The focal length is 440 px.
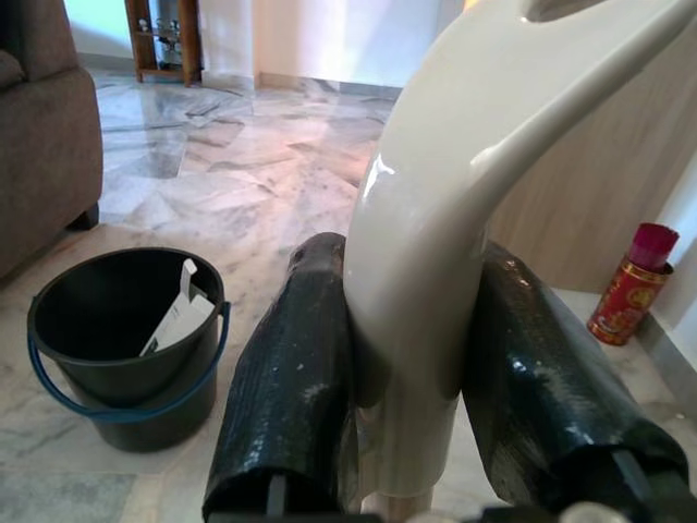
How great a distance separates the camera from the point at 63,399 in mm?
694

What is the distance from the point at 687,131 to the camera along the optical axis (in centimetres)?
100.2

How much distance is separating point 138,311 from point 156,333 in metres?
0.071

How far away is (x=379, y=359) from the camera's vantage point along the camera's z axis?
68 millimetres

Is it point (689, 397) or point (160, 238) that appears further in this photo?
point (160, 238)

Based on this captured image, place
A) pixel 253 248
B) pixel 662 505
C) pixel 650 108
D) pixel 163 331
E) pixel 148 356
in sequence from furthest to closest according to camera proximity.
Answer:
1. pixel 253 248
2. pixel 650 108
3. pixel 163 331
4. pixel 148 356
5. pixel 662 505

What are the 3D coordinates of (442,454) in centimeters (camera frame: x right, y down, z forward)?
(2.1, 4.6, 9.8)

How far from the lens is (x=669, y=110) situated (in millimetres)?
982

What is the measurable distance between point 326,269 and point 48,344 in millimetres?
752

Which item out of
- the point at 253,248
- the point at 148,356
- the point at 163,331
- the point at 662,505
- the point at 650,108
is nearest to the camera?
the point at 662,505

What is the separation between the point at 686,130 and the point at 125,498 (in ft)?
4.507

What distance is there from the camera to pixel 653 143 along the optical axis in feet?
3.365

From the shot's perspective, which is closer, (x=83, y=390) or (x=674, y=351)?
(x=83, y=390)

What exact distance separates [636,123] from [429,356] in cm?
118.5

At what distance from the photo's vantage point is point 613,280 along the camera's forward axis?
105.1 cm

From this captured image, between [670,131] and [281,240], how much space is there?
1.037 meters

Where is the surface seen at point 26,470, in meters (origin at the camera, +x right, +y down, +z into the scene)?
(-0.564, 0.383, 0.760)

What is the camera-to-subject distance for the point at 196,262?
799mm

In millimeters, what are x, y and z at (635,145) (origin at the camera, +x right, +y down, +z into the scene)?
(680, -252, 1032)

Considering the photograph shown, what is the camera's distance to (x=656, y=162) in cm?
104.9

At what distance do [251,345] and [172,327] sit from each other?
2.647ft

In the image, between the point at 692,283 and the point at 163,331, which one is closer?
the point at 163,331

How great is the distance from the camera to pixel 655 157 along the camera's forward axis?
104.3cm
